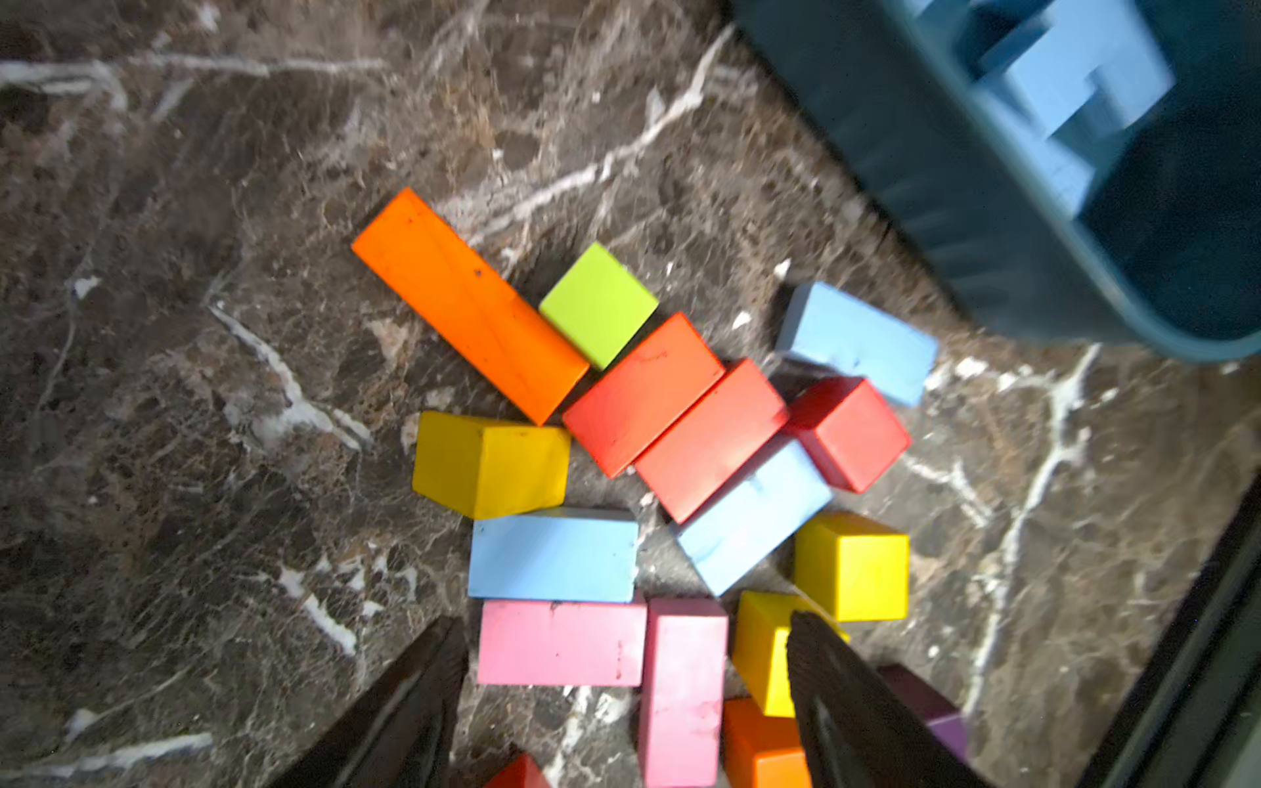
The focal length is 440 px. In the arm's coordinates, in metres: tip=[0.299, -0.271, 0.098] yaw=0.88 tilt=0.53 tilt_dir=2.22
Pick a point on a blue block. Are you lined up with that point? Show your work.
Blue block: at (552, 555)
Spot straight below the gripper: (595, 538)
Error right in the image ≈ -0.015 m
Error up in the image ≈ -0.005 m
Image right, in the arm's axes = (cos(yaw), sin(yaw)) = (cos(0.88), sin(0.88)) = (0.637, 0.771)
Image up, in the arm's axes = (-sin(yaw), cos(yaw)) = (-0.771, 0.637)
Move = error right * image right + error up * image up = -0.015 * (0.637, 0.771) + (-0.005) * (-0.771, 0.637) = (-0.006, -0.015) m
New position = tip + move = (0.299, -0.271) + (-0.006, -0.015) = (0.293, -0.286) m
Length of the move = sqrt((-0.006)^2 + (-0.015)^2) = 0.016 m
Lined up (within 0.02 m)? 0.016 < 0.02, so yes
